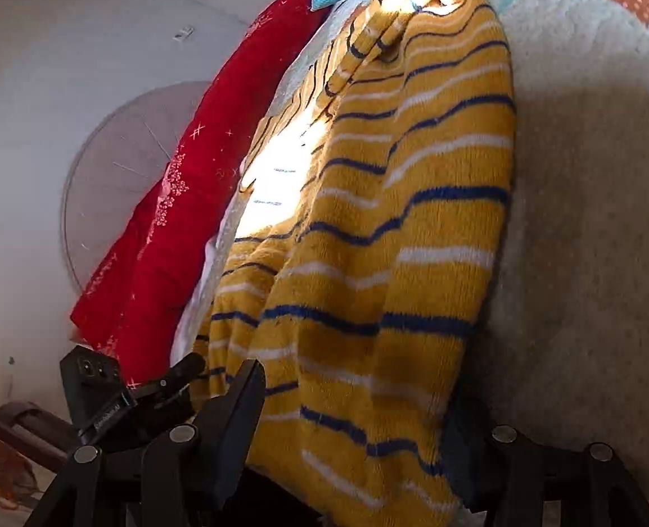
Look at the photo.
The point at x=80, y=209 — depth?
1256 mm.

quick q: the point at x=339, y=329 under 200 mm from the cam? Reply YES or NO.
YES.

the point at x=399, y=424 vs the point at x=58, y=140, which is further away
The point at x=58, y=140.

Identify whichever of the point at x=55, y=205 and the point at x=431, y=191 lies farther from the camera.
The point at x=55, y=205.

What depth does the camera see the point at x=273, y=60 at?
748 mm.

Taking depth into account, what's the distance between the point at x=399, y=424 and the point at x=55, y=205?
1682 mm.

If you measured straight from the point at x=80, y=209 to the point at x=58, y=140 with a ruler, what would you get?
418 mm.

